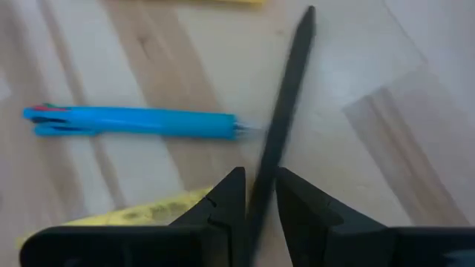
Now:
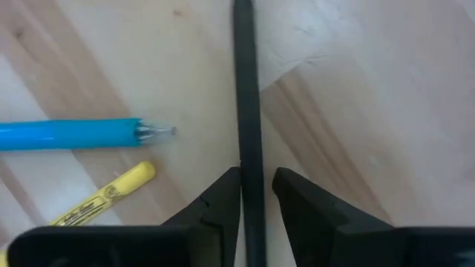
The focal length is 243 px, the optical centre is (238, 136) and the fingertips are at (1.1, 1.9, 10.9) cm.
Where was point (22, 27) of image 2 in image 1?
[147, 36]
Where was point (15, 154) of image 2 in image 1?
[115, 136]
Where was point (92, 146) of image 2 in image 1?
[190, 134]
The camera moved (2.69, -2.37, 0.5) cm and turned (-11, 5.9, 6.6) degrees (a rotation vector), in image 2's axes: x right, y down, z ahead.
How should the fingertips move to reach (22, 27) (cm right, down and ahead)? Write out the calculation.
Match in image 1: (147, 36)
Lens distortion: small
Corrected for the turn = (147, 36) rotated by (11, -5.9, -6.6) degrees = (90, -16)
Shift in x = 90 - 22 = 68 px
Pixels from centre = 90 - 238 = -148 px
Depth = (focal length · move right - pixels from centre · move ahead) / shift = (243 · 2.69 - (-148) · 0.5) / 68 = (653.67 - (-74)) / 68 = 727.67 / 68 = 10.7 cm
Right of the camera = (x - centre x) · depth / focal length = (22 - 238) · 10.7 / 243 = -9.5 cm
Down from the camera = (y - centre y) · depth / focal length = (27 - 136) · 10.7 / 243 = -4.8 cm
From the fingertips = (right, down, depth) - fingertips = (-9.5, -4.8, 10.7) - (1.1, 1.9, 10.9) = (-10.6, -6.7, -0.2) cm
Between the fingers? no
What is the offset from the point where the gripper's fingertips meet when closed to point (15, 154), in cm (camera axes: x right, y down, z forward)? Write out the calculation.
Match in image 1: (115, 136)
Lens distortion: small
Corrected for the turn = (115, 136) rotated by (11, -5.9, -6.6) degrees = (78, 104)
Shift in x = 78 - 15 = 63 px
Pixels from centre = 78 - 238 = -160 px
Depth = (focal length · move right - pixels from centre · move ahead) / shift = (243 · 2.69 - (-160) · 0.5) / 63 = (653.67 - (-80)) / 63 = 733.67 / 63 = 11.6 cm
Right of the camera = (x - centre x) · depth / focal length = (15 - 238) · 11.6 / 243 = -10.6 cm
Down from the camera = (y - centre y) · depth / focal length = (154 - 136) · 11.6 / 243 = 0.9 cm
From the fingertips = (right, down, depth) - fingertips = (-10.6, 0.9, 11.6) - (1.1, 1.9, 10.9) = (-11.7, -1.0, 0.7) cm
Between the fingers? no
